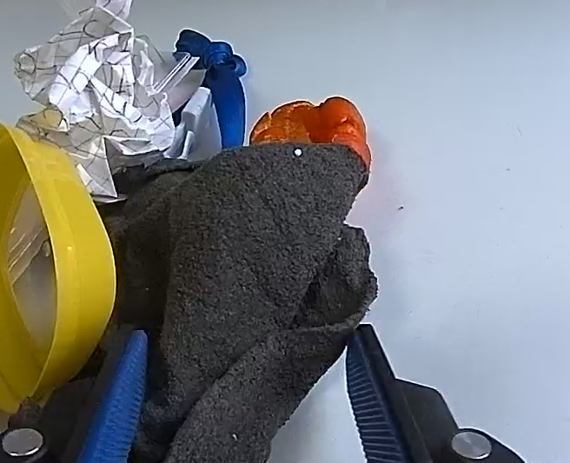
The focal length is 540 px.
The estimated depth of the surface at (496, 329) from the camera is 14.3 centimeters.
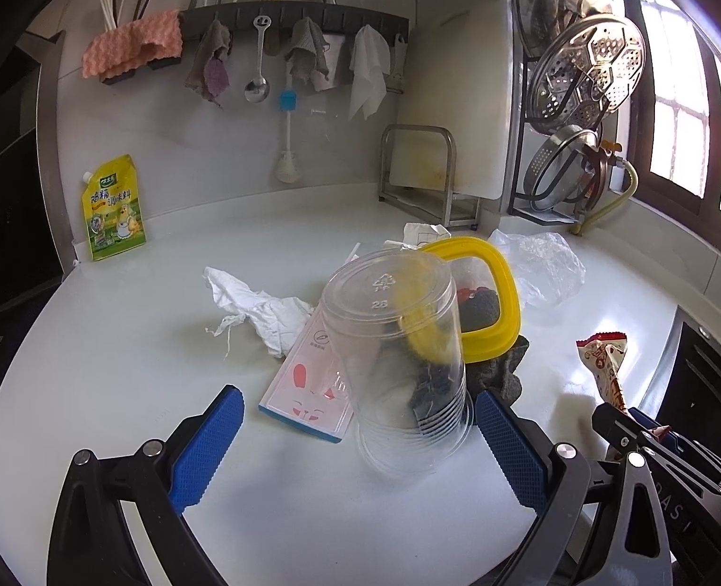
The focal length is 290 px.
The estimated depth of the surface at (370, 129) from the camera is 52.7 centimeters.
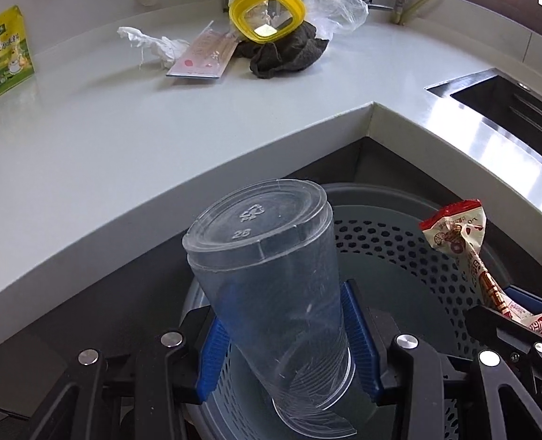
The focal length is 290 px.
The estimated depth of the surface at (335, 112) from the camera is 20.8 centimeters.
